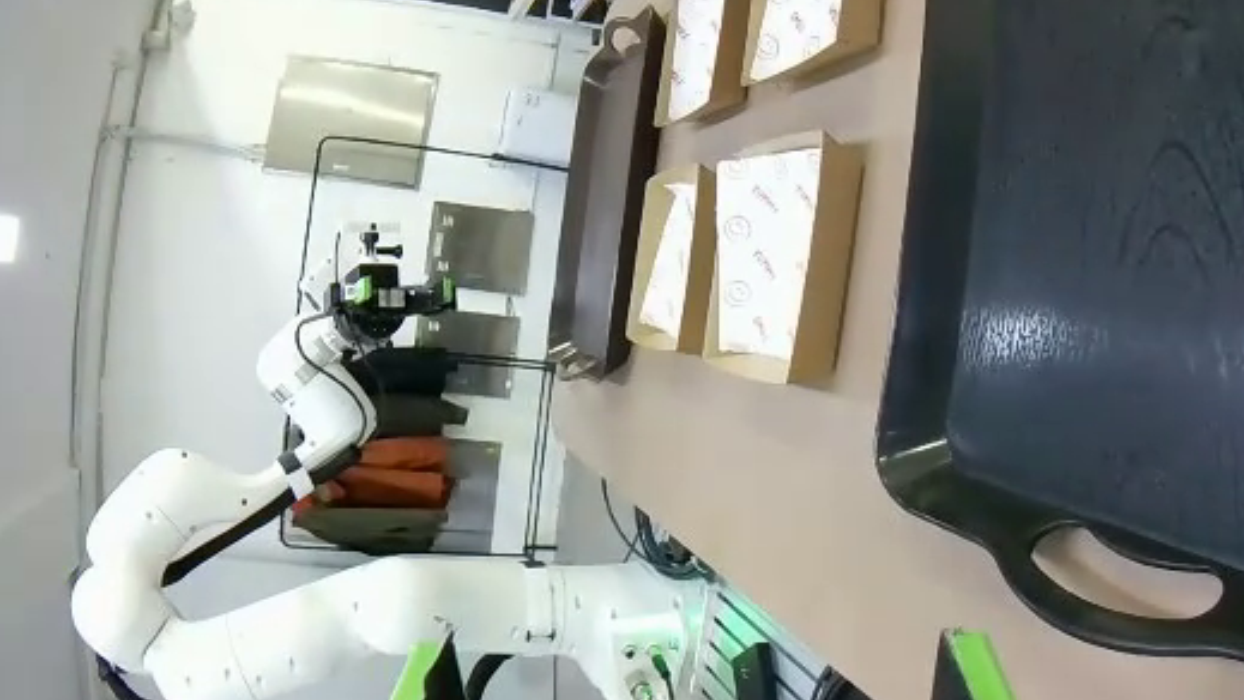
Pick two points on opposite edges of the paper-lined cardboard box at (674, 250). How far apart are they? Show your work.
Physical size ≈ 15.1 cm
Opposite edges: (663, 348), (685, 169)
Size in the image = √((685 − 663)² + (348 − 169)²) = 180 px
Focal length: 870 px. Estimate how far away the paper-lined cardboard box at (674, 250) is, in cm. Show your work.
Distance from the camera = focal length × physical size ÷ size in the image = 870 × 15.1 ÷ 180 = 73.0 cm
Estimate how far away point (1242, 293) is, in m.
0.238
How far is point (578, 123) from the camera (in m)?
1.109
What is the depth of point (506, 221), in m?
4.077
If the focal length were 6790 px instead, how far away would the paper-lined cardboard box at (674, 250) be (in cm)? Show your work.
Distance from the camera = focal length × physical size ÷ size in the image = 6790 × 15.1 ÷ 180 = 569.6 cm
